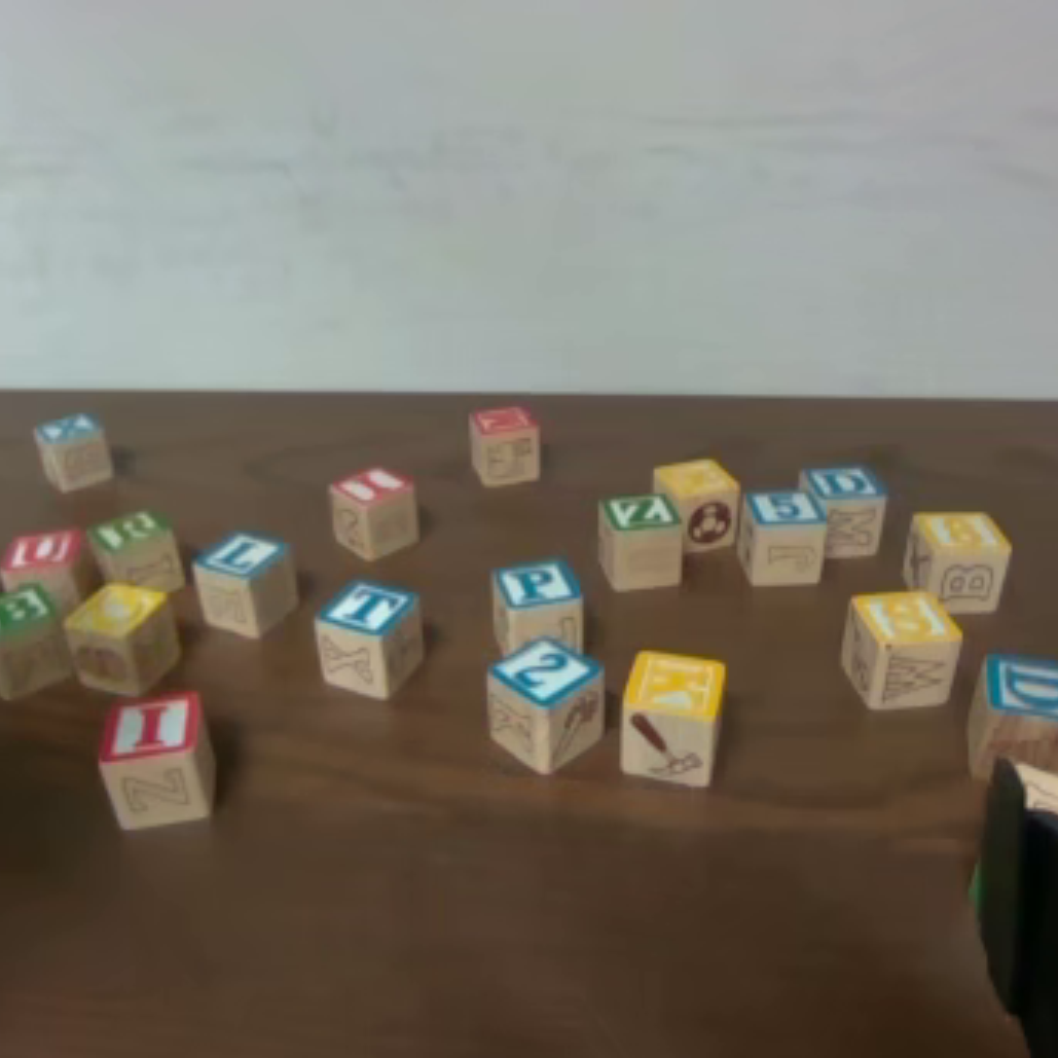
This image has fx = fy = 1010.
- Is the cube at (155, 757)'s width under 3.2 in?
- yes
